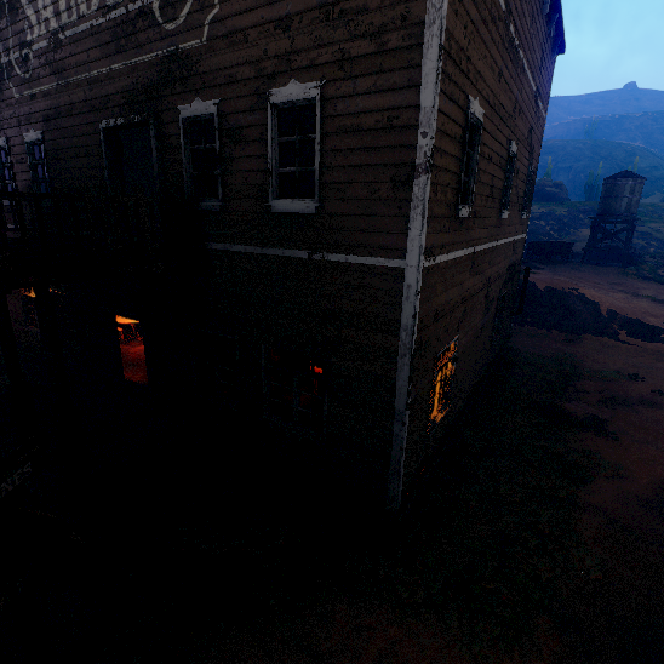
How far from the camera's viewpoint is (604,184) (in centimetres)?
2907

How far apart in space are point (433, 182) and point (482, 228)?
11.8 ft

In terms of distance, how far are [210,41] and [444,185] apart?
14.2ft

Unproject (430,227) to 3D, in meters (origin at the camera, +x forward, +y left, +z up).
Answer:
(5.32, -1.35, 1.45)

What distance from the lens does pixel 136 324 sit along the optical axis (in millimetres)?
14222

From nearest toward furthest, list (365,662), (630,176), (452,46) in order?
(452,46), (365,662), (630,176)

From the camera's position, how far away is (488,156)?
24.5 feet

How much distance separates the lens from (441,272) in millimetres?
6177

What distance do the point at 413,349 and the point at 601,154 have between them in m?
83.4

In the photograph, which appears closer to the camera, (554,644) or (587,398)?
(554,644)

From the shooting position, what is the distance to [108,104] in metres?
7.66

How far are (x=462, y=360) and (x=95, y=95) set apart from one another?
9.54m

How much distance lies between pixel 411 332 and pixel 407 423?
1493 mm

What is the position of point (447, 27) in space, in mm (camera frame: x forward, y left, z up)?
(4544, -1356, 3602)

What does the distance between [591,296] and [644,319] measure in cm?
248

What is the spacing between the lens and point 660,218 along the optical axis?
42511mm

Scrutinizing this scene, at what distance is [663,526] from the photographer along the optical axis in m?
7.63

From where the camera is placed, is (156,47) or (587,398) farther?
(587,398)

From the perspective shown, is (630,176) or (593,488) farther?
(630,176)

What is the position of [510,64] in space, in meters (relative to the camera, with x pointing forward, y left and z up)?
(7.71, -3.55, 5.34)

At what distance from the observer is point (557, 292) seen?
20831 mm

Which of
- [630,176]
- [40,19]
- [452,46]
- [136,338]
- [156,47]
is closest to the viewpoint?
[452,46]

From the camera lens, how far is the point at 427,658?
5.23 m
